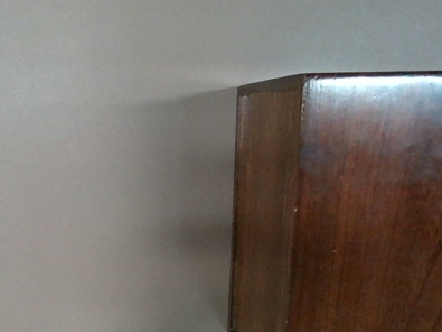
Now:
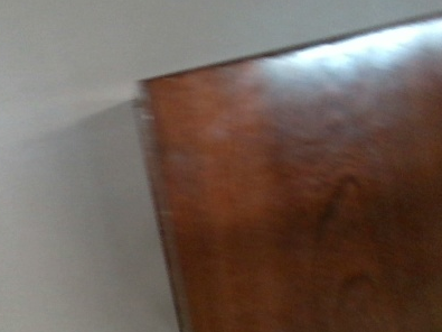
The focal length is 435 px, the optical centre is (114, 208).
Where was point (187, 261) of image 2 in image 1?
[301, 260]
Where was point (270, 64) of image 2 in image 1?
[432, 82]
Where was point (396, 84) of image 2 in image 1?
out of view
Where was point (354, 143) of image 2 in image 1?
out of view
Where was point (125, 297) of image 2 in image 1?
[184, 279]
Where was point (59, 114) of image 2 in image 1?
[161, 87]
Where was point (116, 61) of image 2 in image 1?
[231, 44]
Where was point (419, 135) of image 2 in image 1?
out of view
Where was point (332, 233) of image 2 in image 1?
out of view
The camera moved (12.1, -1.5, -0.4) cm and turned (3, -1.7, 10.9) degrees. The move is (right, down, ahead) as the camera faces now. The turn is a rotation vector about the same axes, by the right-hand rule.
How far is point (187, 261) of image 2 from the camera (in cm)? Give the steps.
Match in image 1: (301, 260)
Lens distortion: small
Without the rotation = (301, 260) rotated by (-3, 1.7, -10.9) degrees = (326, 246)
Shift in x = 326 - 187 = 139 px
Pixels from centre = 326 - 114 = 212 px
Depth = (focal length × move right - pixels from centre × move ahead) / shift = (435 × 12.1 - 212 × (-0.4)) / 139 = (5263.5 - (-84.8)) / 139 = 5348.3 / 139 = 38.5 cm
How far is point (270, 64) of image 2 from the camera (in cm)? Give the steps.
Match in image 1: (432, 82)
Lens distortion: small
Without the rotation = (432, 82) rotated by (-3, 1.7, -10.9) degrees = (419, 45)
Shift in x = 419 - 270 = 149 px
Pixels from centre = 419 - 114 = 305 px
Depth = (focal length × move right - pixels from centre × move ahead) / shift = (435 × 12.1 - 305 × (-0.4)) / 149 = (5263.5 - (-122)) / 149 = 5385.5 / 149 = 36.1 cm
